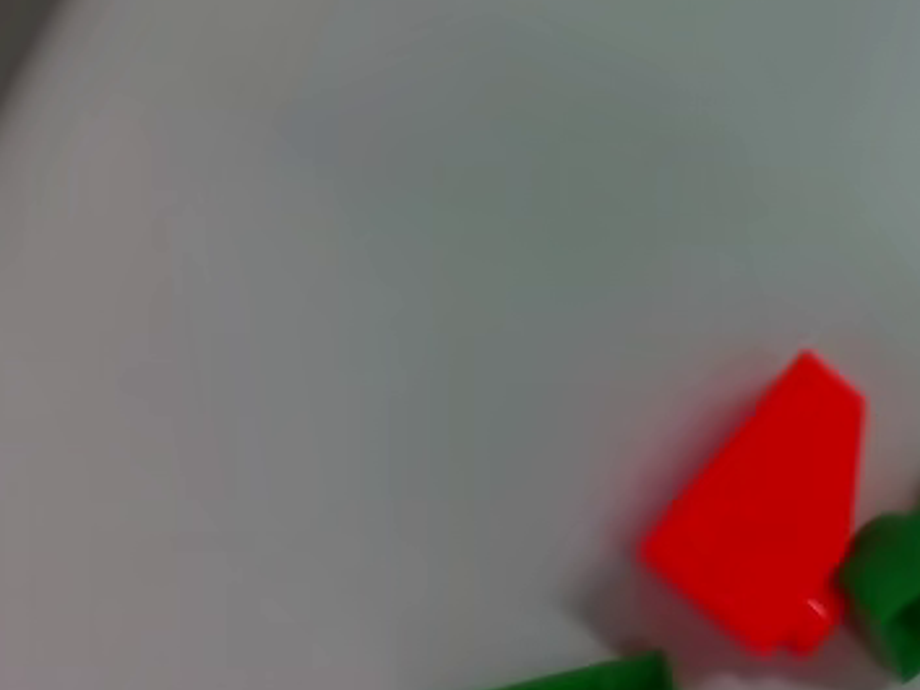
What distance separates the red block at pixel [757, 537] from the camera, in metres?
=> Roughly 0.18 metres.
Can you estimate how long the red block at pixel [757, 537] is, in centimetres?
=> Estimated 3 centimetres.
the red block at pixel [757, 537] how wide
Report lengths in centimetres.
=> Around 2 centimetres across.
